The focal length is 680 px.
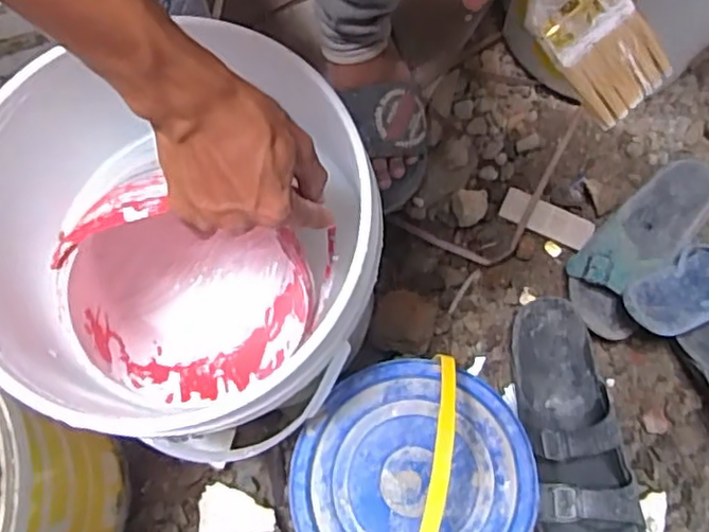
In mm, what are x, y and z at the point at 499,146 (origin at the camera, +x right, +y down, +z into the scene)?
(184, -150, 845)

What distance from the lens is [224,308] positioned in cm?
65.9

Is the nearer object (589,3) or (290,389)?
(589,3)

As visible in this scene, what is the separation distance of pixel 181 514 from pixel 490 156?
22.03 inches

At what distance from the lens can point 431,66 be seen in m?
0.860

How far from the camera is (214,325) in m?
0.658

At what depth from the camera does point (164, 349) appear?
641mm

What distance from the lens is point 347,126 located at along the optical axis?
490mm

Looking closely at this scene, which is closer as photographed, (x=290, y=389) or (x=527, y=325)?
(x=290, y=389)

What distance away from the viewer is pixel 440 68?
0.866 meters

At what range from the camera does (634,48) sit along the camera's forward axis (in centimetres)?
41.6

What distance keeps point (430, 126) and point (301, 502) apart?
0.477 metres

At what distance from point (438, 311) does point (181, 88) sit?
0.472 m

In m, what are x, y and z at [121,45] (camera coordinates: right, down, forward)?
(-0.115, -0.110, 0.353)

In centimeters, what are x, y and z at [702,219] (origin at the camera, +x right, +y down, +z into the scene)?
(42.2, -5.6, 79.2)

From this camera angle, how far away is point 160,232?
2.172ft

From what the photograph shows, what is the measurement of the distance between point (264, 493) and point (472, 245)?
0.373m

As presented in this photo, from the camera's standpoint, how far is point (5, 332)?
0.516 metres

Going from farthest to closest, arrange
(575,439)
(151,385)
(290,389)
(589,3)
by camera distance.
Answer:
(575,439) > (151,385) > (290,389) > (589,3)

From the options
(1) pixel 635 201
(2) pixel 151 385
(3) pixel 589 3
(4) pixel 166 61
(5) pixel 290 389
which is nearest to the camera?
(4) pixel 166 61

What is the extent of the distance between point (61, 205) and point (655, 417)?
0.635 metres

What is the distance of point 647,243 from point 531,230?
136mm

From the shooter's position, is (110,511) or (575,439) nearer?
(575,439)
